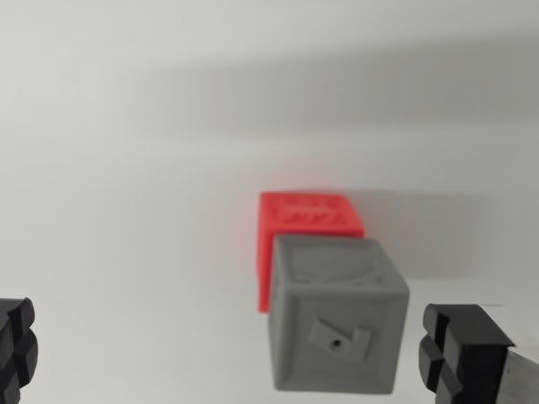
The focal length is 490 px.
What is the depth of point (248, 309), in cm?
33.2
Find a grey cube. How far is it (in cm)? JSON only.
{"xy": [338, 305], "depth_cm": 21.3}
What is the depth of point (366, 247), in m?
0.251
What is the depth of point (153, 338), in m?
0.340
